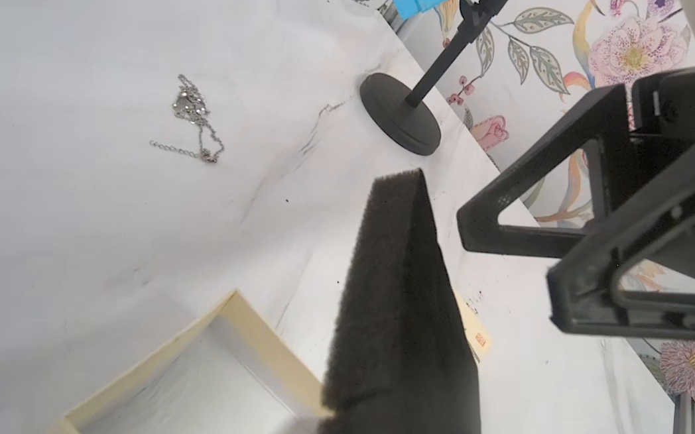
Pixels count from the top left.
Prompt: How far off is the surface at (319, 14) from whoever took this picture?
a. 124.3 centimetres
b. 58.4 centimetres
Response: b

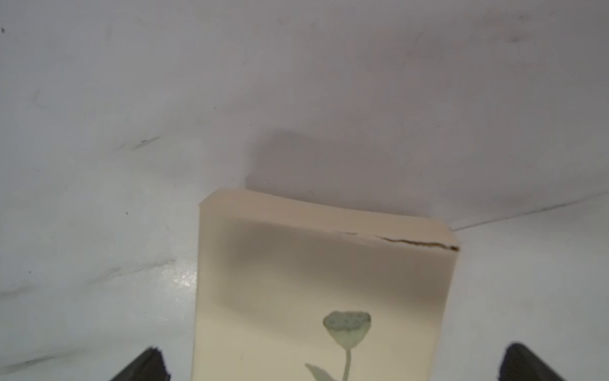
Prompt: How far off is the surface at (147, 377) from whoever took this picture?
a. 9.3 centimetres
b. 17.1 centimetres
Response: a

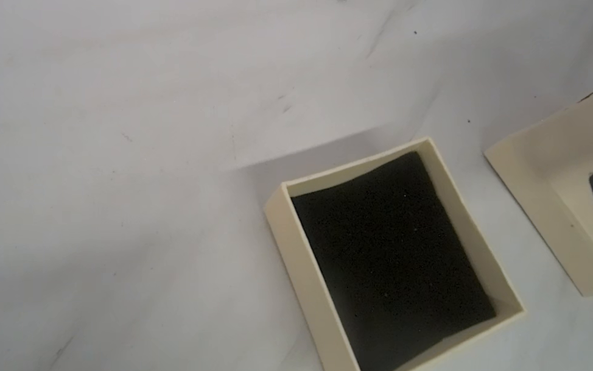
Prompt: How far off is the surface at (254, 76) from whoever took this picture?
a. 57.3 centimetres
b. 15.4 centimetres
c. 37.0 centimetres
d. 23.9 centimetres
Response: d

